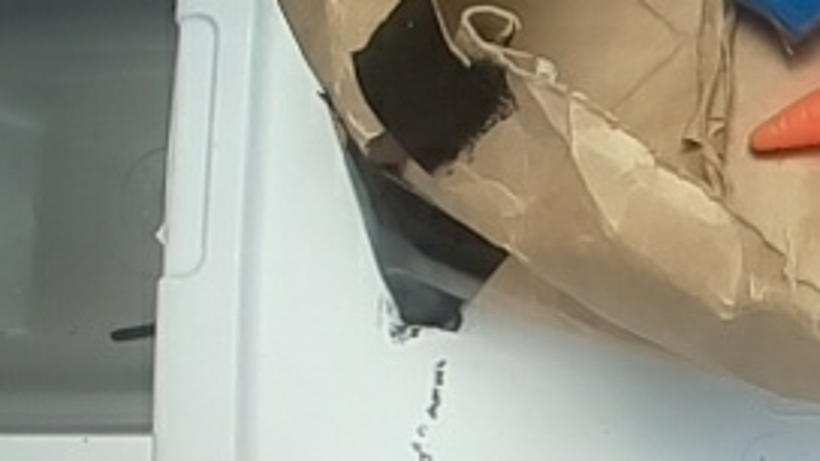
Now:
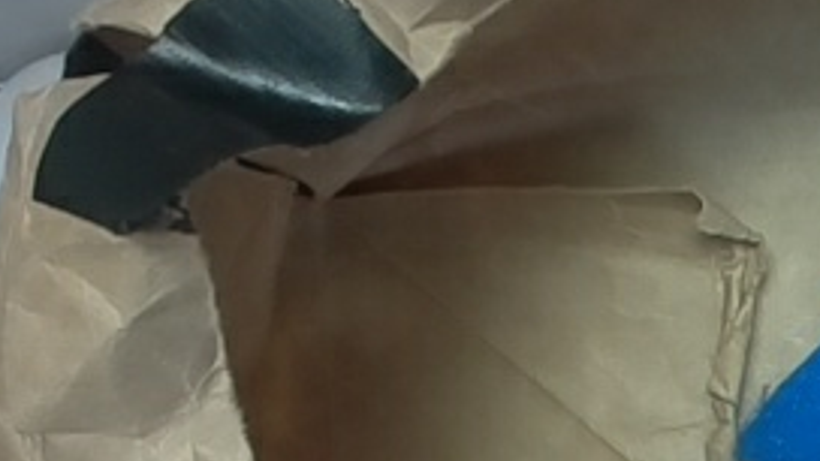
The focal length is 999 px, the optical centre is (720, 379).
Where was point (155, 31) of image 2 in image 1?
out of view
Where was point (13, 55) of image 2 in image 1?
out of view
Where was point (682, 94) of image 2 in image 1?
out of view
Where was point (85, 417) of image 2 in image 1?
out of view
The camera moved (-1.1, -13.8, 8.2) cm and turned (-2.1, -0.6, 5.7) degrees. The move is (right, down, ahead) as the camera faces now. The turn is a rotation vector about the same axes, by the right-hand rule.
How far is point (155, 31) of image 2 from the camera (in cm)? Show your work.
In image 1: out of view, so can't triangulate
Depth by eye ≈ 10.5 cm
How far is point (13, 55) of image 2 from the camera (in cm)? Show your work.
In image 1: out of view, so can't triangulate
Depth by eye ≈ 23.3 cm
